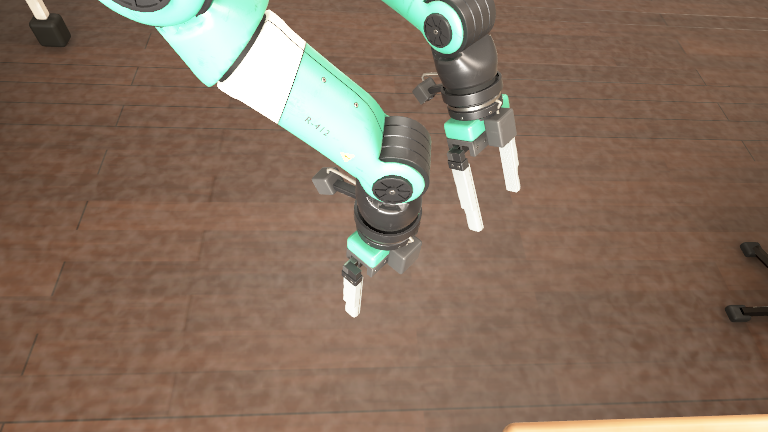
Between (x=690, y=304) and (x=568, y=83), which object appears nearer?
(x=690, y=304)

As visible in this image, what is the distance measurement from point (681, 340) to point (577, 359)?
39.8cm

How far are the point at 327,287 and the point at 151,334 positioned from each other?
57.8 cm

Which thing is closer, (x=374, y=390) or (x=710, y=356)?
(x=374, y=390)

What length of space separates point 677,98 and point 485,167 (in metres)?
1.18

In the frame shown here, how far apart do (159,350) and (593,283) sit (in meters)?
1.51

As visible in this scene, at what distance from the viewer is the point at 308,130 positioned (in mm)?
364

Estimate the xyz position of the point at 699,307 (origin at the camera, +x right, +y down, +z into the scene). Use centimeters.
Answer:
(114.9, 33.3, 174.6)

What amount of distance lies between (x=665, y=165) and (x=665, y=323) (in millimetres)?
799

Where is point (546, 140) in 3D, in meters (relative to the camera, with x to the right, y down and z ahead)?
(0.738, -0.343, 2.177)

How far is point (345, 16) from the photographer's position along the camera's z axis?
260.0 centimetres

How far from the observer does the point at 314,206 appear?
6.124 ft

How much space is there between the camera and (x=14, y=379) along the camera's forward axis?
1.42m

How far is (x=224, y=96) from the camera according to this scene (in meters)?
2.17

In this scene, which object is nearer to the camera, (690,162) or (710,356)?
(710,356)

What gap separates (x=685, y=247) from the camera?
1.90 metres

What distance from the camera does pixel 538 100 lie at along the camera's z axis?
7.645 feet

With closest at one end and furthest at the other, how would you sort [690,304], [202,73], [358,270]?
[202,73] < [358,270] < [690,304]

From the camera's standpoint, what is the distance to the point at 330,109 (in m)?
0.36

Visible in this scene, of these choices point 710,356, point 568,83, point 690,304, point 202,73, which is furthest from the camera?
point 568,83

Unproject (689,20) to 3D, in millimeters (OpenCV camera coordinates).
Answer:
(1817, -1163, 2851)

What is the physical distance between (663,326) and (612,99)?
3.925 ft

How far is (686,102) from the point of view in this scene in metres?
2.41
